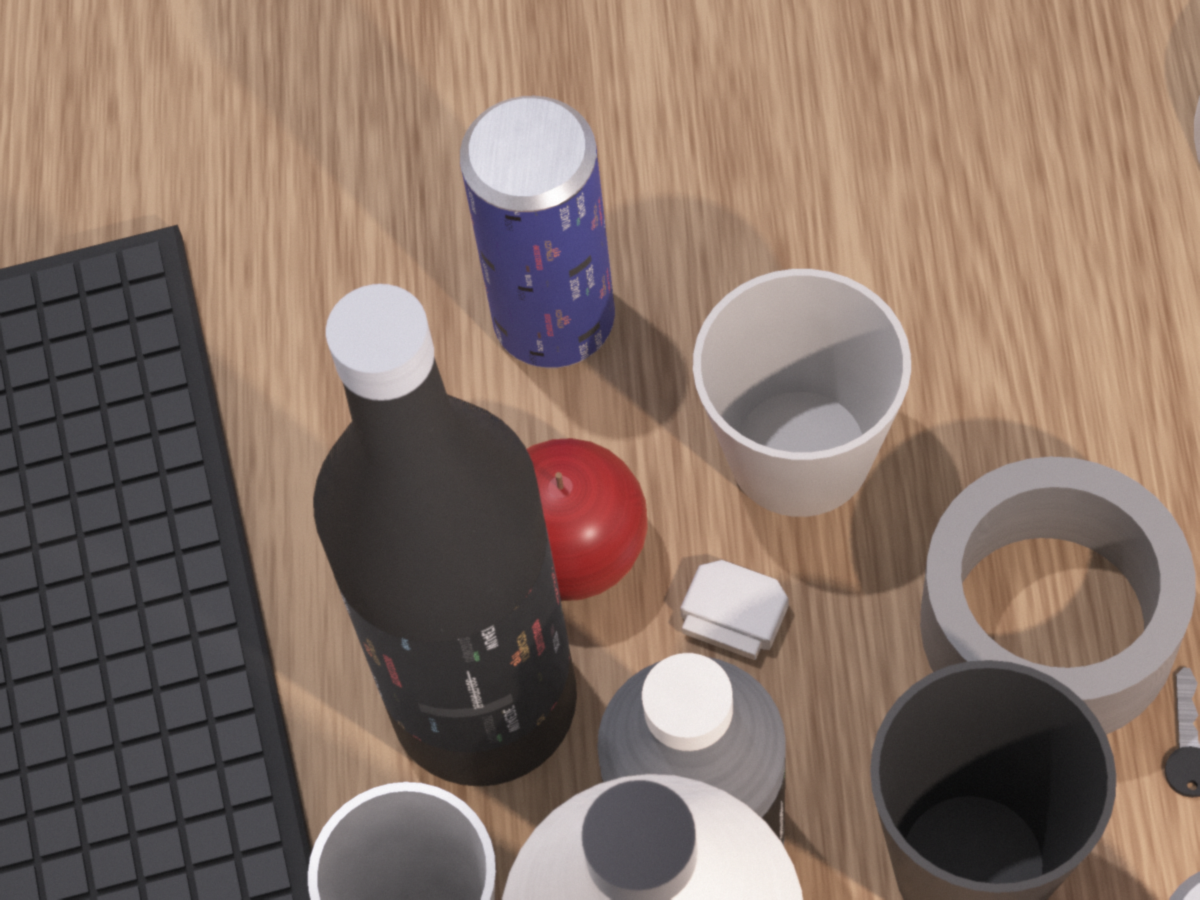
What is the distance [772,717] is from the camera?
2.867ft

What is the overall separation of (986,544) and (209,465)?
1.058ft

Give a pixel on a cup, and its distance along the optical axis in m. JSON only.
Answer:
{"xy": [801, 386], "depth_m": 1.050}

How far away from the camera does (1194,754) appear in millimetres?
971

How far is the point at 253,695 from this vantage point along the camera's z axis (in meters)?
0.996

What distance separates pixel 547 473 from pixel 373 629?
14.2 centimetres

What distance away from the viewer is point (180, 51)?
3.798 feet

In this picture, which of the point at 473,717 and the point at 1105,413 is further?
the point at 1105,413

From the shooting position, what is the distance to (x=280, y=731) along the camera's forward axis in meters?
0.989

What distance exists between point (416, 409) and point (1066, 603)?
357 millimetres

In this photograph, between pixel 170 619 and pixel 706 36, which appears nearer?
pixel 170 619

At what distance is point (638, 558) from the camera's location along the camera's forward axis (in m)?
1.028

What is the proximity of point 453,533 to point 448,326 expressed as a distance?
0.947 ft

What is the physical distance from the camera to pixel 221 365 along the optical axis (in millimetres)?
1081

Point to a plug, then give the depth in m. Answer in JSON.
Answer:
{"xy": [733, 608], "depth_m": 1.002}

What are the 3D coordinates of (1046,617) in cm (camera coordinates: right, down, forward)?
(18.0, 6.7, 100.5)

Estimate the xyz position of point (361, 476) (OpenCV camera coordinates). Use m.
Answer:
(-0.076, 0.008, 0.796)

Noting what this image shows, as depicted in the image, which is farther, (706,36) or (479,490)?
(706,36)

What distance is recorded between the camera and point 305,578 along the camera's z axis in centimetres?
103.3
